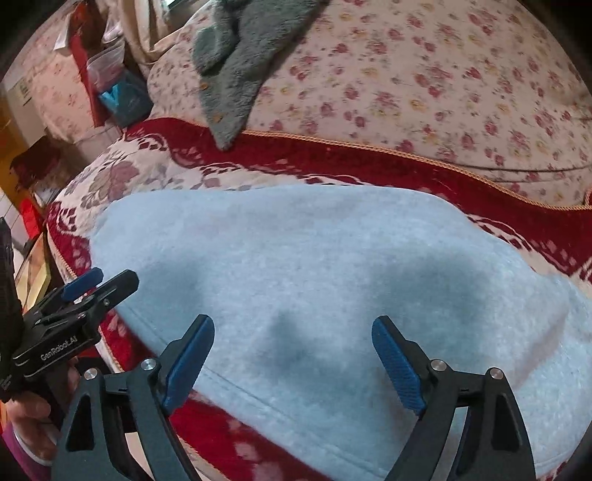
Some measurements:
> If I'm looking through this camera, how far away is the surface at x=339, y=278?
6.6 in
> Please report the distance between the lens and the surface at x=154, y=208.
10.8 in
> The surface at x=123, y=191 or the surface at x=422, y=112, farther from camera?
the surface at x=123, y=191
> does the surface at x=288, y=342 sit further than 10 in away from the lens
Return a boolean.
false
